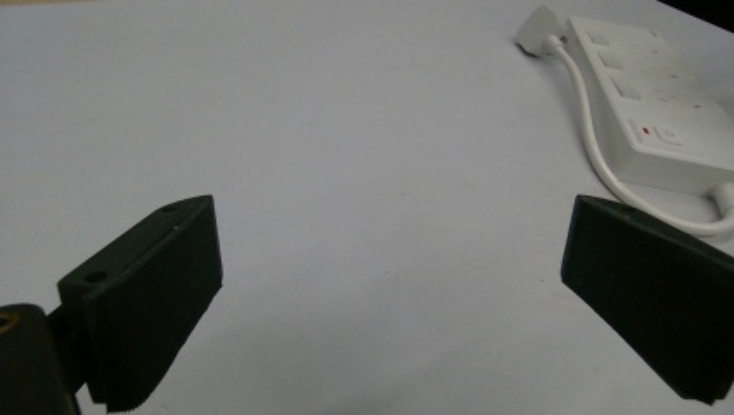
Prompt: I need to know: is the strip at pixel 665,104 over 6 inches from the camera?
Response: Yes

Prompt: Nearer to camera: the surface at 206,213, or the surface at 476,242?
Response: Comparing how far the surface at 206,213 and the surface at 476,242 are from the camera, the nearer is the surface at 206,213.

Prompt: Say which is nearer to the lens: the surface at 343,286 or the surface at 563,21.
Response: Of the surface at 343,286 and the surface at 563,21, the one in front from the camera's view is the surface at 343,286.

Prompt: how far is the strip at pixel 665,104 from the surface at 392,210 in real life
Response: Measured in 3D, the distance from the surface at 392,210 to the strip at pixel 665,104 is 8.8 inches.

